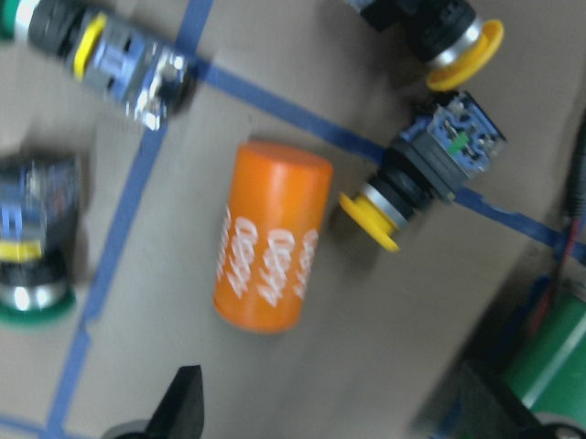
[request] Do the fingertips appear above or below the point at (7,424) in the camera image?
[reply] above
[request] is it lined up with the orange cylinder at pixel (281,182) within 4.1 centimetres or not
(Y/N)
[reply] N
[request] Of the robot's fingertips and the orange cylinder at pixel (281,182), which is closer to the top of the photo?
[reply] the orange cylinder at pixel (281,182)
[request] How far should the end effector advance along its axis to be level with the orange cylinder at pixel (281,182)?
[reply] about 31 millimetres
